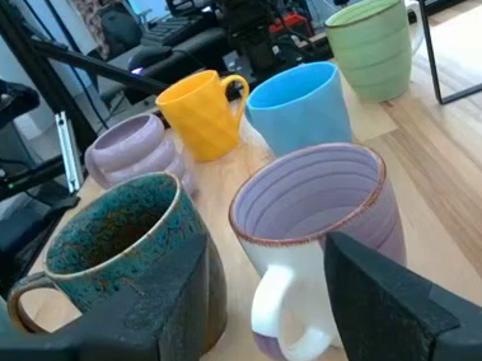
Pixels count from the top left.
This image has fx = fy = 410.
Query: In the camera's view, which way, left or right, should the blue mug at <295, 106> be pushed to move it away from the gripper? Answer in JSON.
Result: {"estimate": "right"}
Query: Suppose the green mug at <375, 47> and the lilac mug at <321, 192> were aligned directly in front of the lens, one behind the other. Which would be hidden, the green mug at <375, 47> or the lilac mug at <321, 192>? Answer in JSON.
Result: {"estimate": "the green mug"}
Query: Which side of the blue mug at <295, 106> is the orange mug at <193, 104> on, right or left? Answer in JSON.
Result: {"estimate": "left"}
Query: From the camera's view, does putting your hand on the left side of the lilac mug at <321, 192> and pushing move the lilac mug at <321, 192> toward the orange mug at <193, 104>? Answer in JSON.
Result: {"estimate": "no"}
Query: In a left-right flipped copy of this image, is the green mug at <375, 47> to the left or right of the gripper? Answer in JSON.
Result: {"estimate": "left"}
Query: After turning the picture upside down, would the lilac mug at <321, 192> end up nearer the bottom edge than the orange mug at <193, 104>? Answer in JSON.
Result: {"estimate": "no"}
